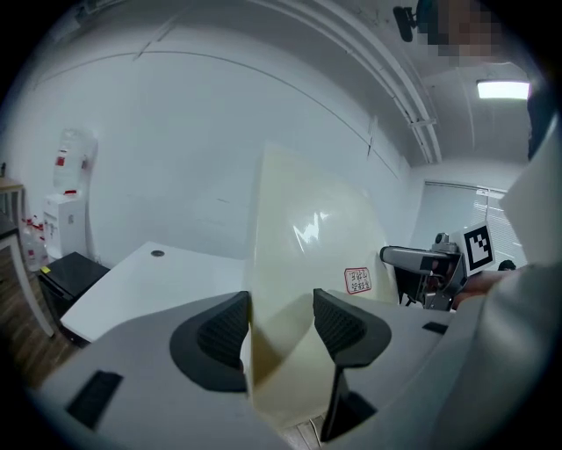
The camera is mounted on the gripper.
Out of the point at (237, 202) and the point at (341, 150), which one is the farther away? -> the point at (341, 150)
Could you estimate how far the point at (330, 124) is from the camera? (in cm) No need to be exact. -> 100 centimeters
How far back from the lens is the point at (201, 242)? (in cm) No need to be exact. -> 85 centimeters
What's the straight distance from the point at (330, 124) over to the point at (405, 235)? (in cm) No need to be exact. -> 239 centimeters
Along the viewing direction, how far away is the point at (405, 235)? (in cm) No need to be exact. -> 196 centimeters
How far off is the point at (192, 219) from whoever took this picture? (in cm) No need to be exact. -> 80 centimeters
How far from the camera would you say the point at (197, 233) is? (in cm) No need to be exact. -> 83 centimeters
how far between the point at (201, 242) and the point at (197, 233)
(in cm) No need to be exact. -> 7 centimeters
